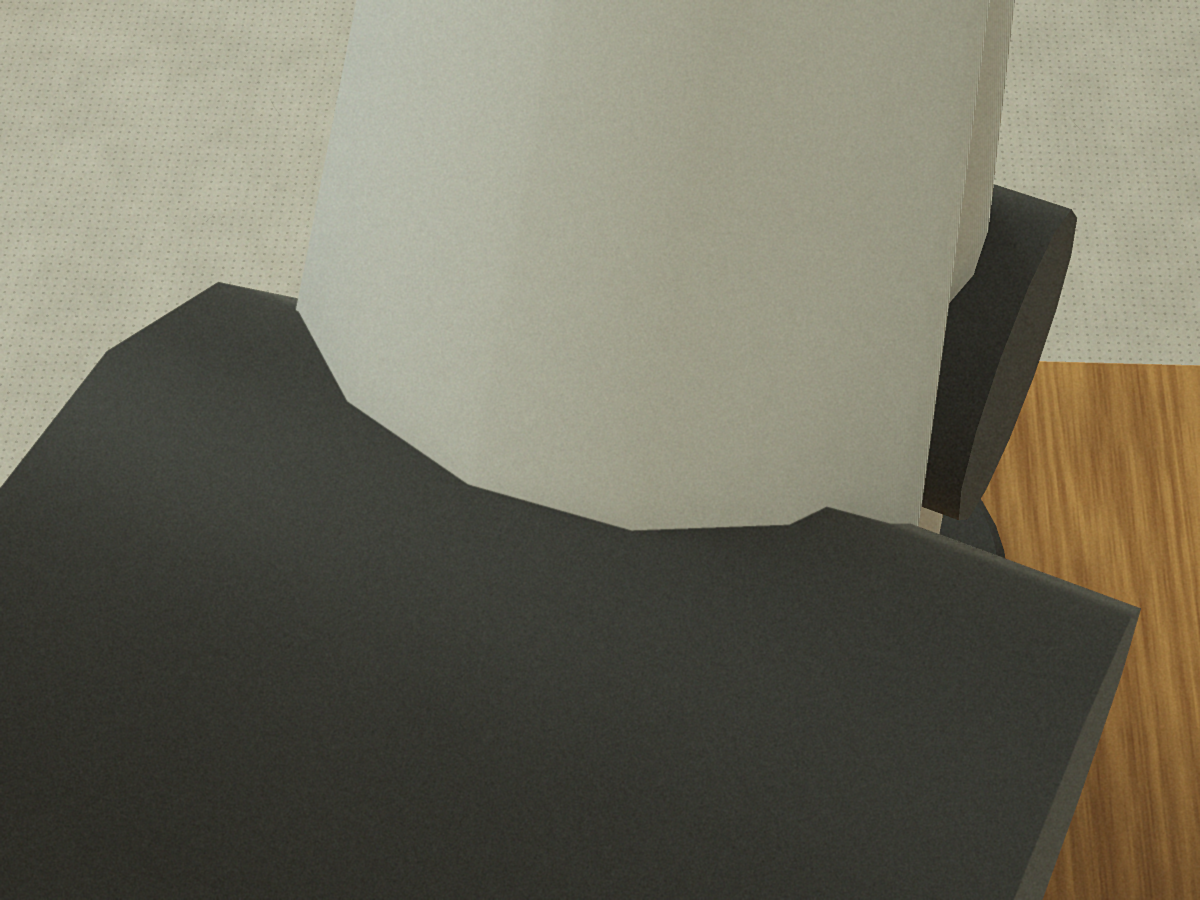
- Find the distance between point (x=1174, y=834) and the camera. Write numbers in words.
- Eighty-three centimetres.
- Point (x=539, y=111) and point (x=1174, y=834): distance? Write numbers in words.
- Sixty-four centimetres.
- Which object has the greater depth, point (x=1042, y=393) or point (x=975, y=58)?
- Point (x=1042, y=393).
